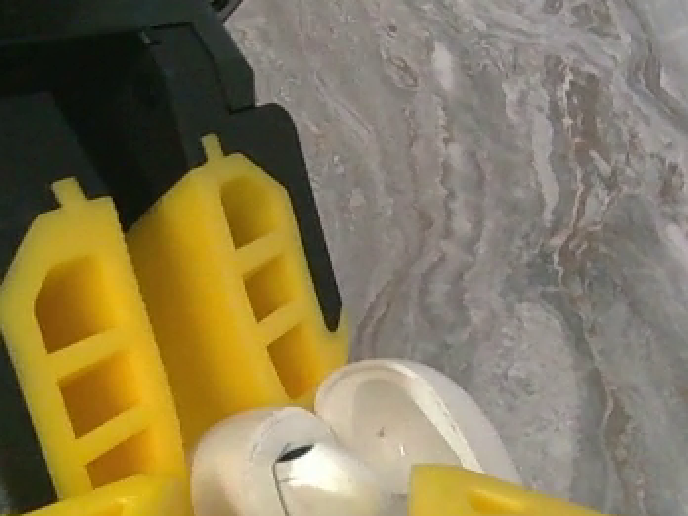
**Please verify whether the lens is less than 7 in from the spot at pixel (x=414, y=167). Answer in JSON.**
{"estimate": false}

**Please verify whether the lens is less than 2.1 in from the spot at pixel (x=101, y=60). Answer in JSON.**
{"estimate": false}

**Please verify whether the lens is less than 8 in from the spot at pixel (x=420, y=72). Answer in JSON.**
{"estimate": false}

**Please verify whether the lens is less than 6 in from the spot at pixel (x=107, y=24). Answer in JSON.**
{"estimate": true}

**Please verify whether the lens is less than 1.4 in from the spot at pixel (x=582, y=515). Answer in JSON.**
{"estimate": false}

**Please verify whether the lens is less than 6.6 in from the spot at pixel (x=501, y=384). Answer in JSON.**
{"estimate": false}

